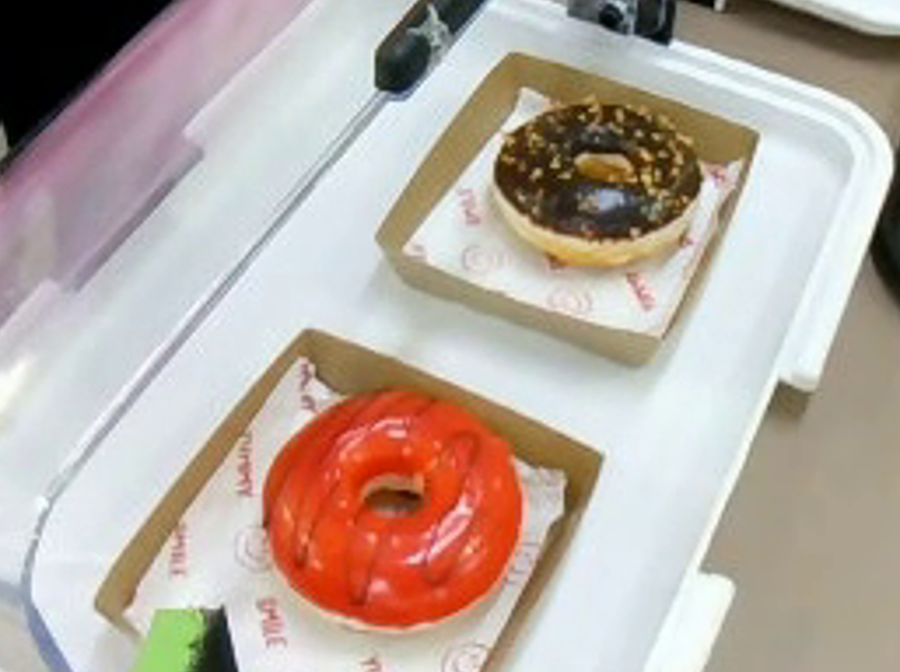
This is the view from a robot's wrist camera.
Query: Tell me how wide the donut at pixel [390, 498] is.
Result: 0.091 m.
